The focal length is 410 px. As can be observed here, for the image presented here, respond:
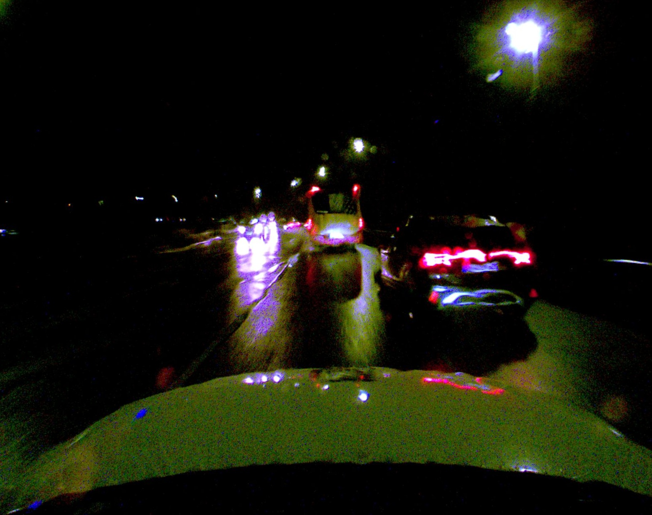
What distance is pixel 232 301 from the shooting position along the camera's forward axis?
7.95 m

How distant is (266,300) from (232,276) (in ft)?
12.2

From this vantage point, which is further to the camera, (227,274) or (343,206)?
(343,206)

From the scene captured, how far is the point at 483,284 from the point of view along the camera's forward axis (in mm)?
5180

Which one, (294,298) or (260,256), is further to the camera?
(260,256)

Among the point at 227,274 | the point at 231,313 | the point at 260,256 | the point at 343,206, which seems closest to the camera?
the point at 231,313

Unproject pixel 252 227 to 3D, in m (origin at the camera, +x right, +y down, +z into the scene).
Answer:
(-6.34, -2.60, 35.33)

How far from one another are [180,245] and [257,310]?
18957mm

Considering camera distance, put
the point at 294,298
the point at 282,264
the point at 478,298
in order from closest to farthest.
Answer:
the point at 478,298 → the point at 294,298 → the point at 282,264

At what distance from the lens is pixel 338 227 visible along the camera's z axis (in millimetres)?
18544

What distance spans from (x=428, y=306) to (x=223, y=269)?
352 inches

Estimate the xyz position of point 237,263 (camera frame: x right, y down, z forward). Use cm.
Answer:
(-319, 21, 1484)

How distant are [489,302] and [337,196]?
13.8 m

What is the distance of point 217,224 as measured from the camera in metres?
45.3

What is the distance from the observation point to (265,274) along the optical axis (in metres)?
11.8

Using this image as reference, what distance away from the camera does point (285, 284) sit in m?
9.90

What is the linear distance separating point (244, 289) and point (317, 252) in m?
9.65

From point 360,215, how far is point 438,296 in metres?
13.6

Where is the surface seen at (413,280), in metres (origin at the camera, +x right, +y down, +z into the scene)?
(1.29, 0.33, 6.07)

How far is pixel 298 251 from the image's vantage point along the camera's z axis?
1919 centimetres

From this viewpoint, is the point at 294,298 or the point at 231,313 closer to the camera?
the point at 231,313

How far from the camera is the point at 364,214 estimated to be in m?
18.5

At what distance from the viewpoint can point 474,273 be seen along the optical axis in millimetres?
5195
